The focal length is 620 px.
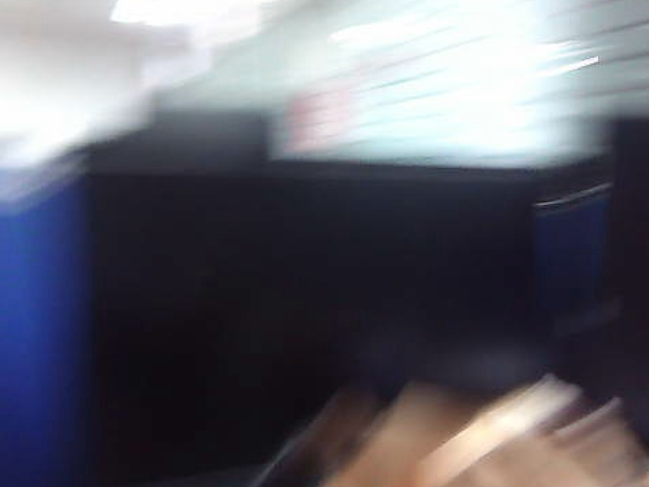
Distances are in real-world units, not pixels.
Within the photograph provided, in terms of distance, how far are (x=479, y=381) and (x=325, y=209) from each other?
30.4 centimetres

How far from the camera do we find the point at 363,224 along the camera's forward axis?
65.5 centimetres

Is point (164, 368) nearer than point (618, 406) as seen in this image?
Yes

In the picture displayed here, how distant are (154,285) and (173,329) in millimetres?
46

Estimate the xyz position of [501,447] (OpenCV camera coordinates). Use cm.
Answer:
(12.8, 14.8, 45.2)

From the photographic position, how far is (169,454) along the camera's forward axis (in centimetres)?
58.6

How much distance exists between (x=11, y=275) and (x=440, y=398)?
0.505 metres

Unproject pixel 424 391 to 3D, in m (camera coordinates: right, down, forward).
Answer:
(0.115, 0.171, 0.721)

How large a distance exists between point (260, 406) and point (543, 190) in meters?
0.430

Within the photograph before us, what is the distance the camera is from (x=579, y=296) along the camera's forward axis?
81.9 centimetres

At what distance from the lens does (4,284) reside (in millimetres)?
686

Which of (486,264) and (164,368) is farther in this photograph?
(486,264)

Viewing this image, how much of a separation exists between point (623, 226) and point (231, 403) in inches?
20.60

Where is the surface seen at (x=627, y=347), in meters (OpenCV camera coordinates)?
(0.385, 0.132, 0.800)

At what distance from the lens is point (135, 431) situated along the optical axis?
0.569m

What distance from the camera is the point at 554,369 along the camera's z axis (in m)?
0.816

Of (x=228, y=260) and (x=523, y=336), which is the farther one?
(x=523, y=336)

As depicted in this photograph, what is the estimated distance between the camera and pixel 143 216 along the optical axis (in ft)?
1.796

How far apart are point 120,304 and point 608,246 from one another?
0.596m

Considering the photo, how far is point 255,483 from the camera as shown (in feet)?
2.065

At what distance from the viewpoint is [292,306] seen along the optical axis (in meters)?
0.627
